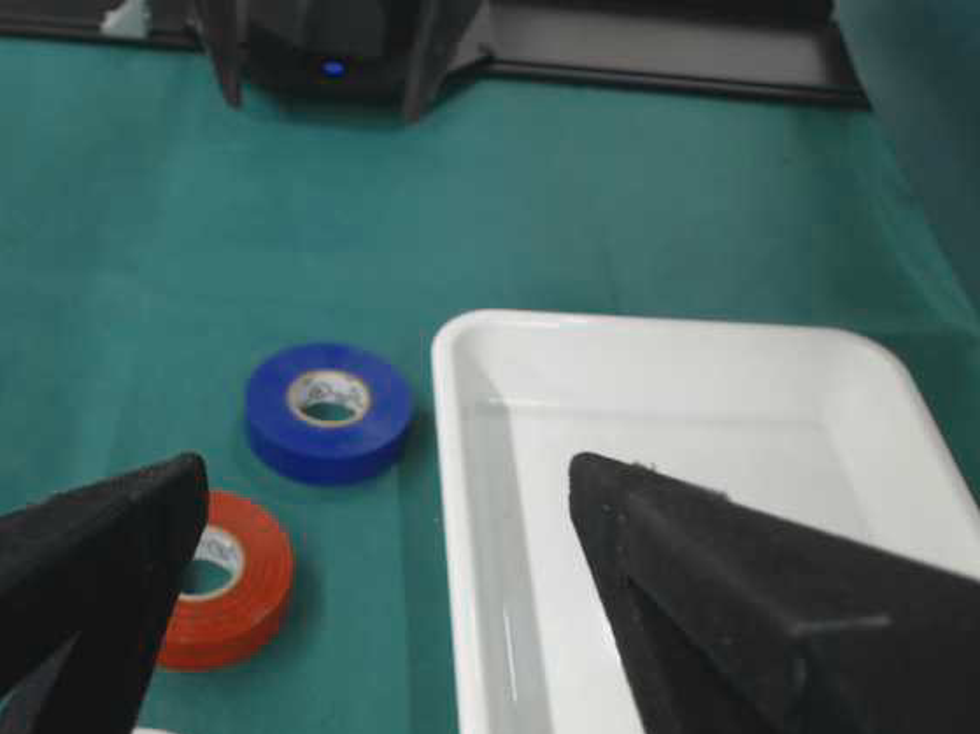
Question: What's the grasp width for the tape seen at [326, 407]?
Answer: 7.0cm.

